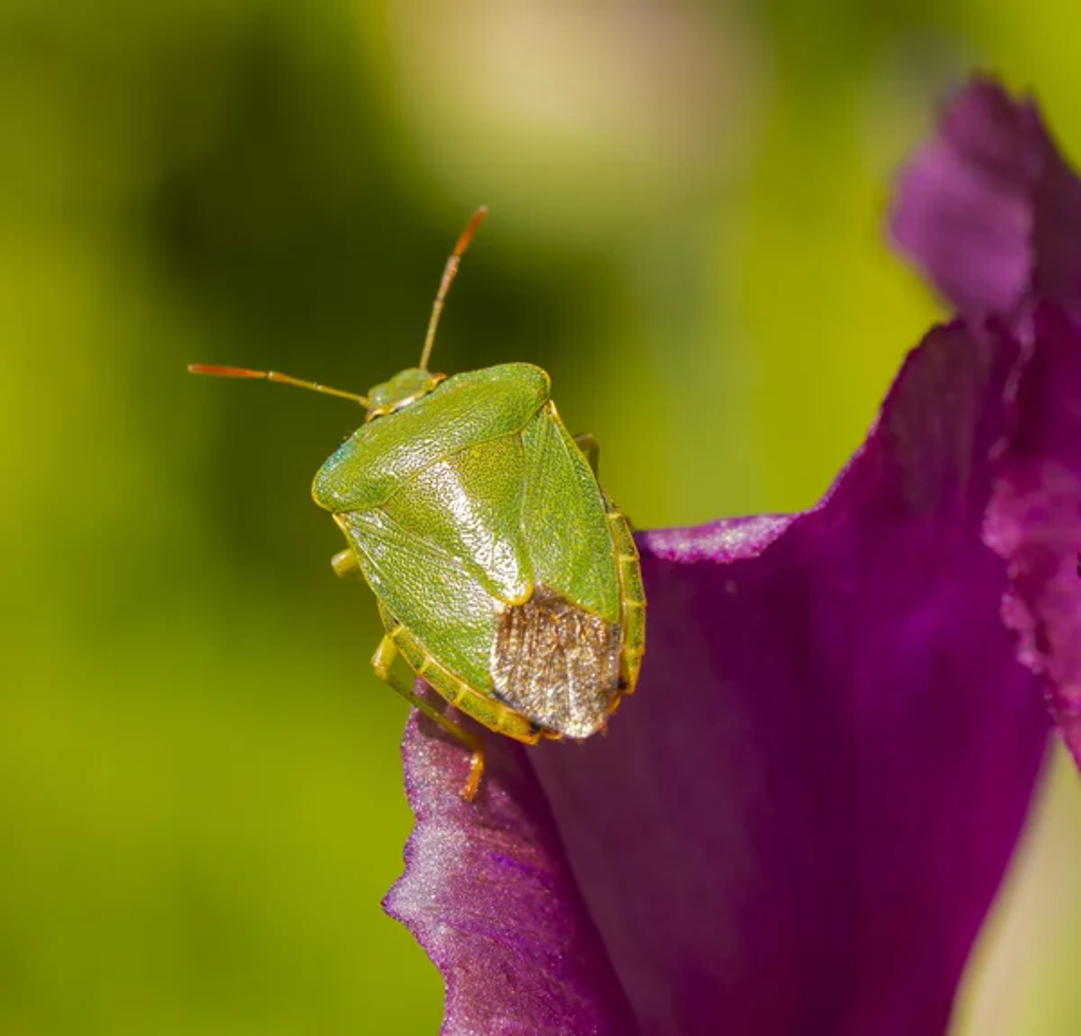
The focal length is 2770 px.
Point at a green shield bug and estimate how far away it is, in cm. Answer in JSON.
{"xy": [487, 548], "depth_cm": 8.3}
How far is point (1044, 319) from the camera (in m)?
0.08
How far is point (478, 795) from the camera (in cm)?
7.4
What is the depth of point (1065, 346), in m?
0.08
